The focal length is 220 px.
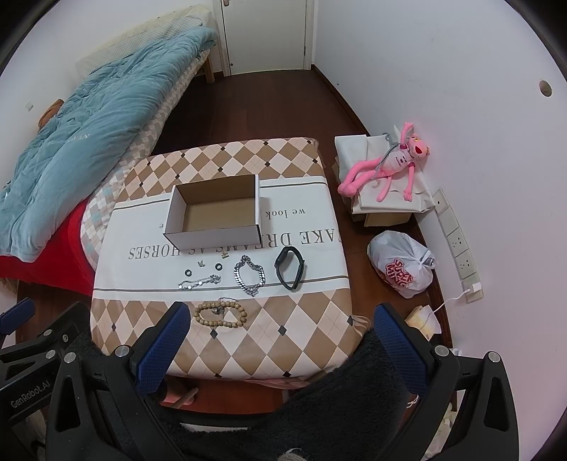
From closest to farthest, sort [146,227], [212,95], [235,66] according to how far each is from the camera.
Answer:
[146,227]
[212,95]
[235,66]

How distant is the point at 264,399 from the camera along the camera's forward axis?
2.071ft

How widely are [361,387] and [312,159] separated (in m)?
0.51

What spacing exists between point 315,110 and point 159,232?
1463mm

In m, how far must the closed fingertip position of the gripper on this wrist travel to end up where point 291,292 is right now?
0.26

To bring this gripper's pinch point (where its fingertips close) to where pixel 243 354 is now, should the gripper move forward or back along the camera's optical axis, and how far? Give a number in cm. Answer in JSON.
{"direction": "forward", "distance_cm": 20.3}

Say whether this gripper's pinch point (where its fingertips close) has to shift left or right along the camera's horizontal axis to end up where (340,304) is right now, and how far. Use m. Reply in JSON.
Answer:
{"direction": "right", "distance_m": 0.104}

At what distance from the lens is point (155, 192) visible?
19.47 inches

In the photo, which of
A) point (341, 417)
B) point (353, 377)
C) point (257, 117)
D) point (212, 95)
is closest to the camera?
point (341, 417)

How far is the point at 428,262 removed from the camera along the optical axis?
26.84 inches

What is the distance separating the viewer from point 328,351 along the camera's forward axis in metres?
0.33

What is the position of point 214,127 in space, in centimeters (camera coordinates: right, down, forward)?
(-46.9, -79.4, 133.2)

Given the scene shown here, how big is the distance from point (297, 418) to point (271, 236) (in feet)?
1.11

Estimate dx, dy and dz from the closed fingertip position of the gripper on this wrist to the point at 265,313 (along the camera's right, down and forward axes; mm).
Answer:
(-29, 90, 236)

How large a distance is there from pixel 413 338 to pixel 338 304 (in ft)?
1.02

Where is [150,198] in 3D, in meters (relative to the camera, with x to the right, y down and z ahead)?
(-0.341, -0.111, 0.486)

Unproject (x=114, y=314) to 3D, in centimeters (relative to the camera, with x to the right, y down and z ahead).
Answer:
(-36.0, 15.9, 35.1)

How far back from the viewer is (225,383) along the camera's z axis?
25.81 inches

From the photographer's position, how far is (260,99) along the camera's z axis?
1501 mm

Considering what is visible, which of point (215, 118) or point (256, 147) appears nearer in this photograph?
point (256, 147)

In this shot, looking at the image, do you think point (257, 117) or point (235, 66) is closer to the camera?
point (257, 117)

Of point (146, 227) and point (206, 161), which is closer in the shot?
point (146, 227)

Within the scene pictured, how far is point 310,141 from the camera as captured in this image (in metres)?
0.57

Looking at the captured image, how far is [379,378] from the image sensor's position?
0.898 feet

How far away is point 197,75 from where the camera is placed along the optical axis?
1725mm

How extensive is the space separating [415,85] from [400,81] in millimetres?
116

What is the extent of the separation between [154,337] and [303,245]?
1.196 feet
